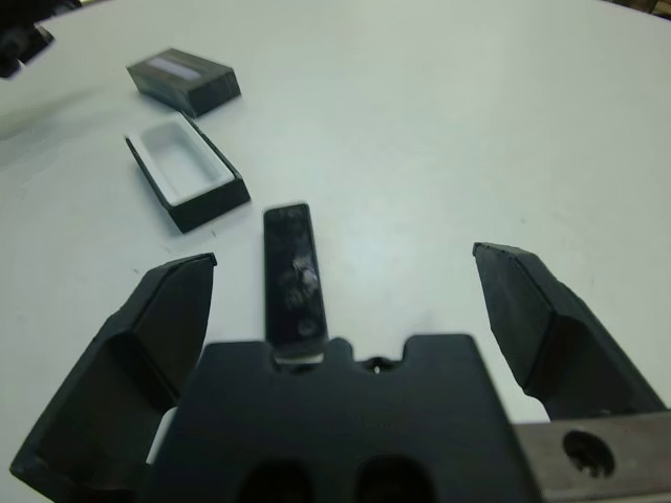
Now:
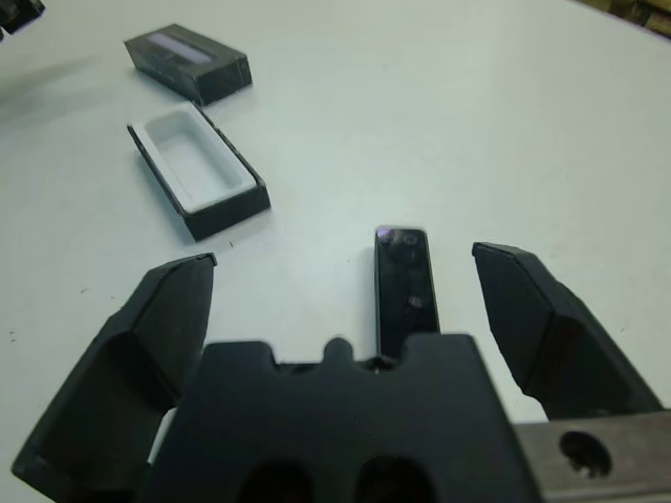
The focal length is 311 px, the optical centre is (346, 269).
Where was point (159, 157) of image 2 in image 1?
[151, 162]
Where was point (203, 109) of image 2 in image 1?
[194, 119]
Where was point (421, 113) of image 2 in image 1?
[398, 106]
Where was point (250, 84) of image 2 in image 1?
[238, 95]
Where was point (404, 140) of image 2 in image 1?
[380, 132]
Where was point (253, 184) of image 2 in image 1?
[231, 178]
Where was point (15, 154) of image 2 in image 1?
[29, 172]
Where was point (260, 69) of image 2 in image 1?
[249, 83]
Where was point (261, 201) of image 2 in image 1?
[241, 194]
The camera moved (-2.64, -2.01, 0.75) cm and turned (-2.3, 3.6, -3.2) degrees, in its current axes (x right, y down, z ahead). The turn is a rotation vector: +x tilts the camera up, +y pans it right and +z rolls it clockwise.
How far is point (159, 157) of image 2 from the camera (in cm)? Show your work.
In image 1: (151, 162)
Lens distortion: small
Without the rotation = (151, 162) rotated by (2.3, -3.6, 3.2) degrees = (126, 131)
Shift in x = 126 - 159 = -33 px
Pixels from centre = 126 - 346 = -220 px
Depth = (focal length × move right - pixels from centre × move ahead) / shift = (311 × (-2.64) - (-220) × 0.75) / (-33) = (-821.04 - (-165)) / (-33) = -656.04 / (-33) = 19.9 cm
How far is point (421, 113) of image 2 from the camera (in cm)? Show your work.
In image 1: (398, 106)
Lens distortion: small
Without the rotation = (398, 106) rotated by (2.3, -3.6, 3.2) degrees = (388, 94)
Shift in x = 388 - 421 = -33 px
Pixels from centre = 388 - 346 = 42 px
Depth = (focal length × move right - pixels from centre × move ahead) / shift = (311 × (-2.64) - 42 × 0.75) / (-33) = (-821.04 - 31.5) / (-33) = -852.54 / (-33) = 25.8 cm
